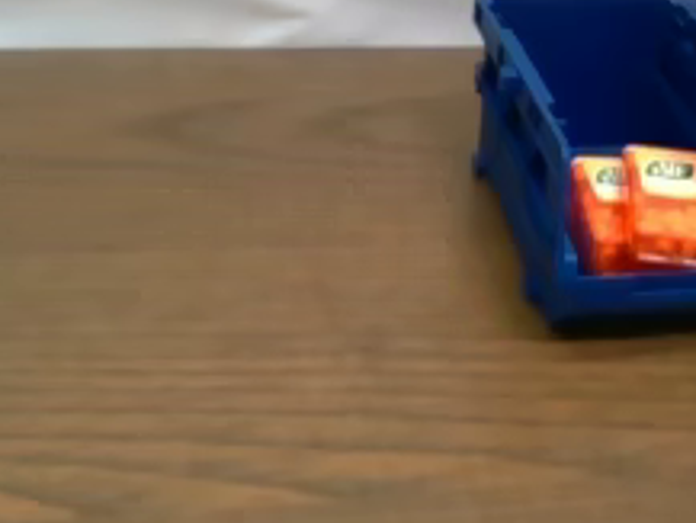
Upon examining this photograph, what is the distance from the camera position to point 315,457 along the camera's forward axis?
34.4 centimetres

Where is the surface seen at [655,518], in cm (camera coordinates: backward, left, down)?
(-32.1, -9.7, 8.0)

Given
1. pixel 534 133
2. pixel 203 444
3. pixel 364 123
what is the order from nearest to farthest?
pixel 203 444
pixel 534 133
pixel 364 123

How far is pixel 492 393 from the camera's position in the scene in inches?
14.56

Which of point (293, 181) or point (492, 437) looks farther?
point (293, 181)

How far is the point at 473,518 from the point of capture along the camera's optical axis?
32.2 centimetres

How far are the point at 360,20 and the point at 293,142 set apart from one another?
4.75 inches

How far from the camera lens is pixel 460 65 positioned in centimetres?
59.7

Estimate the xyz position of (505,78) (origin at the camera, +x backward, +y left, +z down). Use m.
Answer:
(-0.412, -0.064, -0.074)

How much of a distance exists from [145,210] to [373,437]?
0.170 m

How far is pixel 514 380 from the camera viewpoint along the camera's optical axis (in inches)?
14.75

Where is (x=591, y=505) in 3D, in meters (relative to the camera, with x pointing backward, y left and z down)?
(-0.327, -0.078, 0.077)

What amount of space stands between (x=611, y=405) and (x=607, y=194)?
0.280ft

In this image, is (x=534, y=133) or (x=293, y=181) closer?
(x=534, y=133)

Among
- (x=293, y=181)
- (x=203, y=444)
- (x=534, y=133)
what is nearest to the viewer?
(x=203, y=444)

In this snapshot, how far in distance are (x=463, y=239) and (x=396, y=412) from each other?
11.3 cm

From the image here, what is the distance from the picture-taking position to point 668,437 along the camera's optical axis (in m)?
0.351

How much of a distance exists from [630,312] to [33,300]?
22.7 centimetres

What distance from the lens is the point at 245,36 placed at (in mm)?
604

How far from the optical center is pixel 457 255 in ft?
1.441

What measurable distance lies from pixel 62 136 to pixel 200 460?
0.775ft

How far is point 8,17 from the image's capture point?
59.2 centimetres
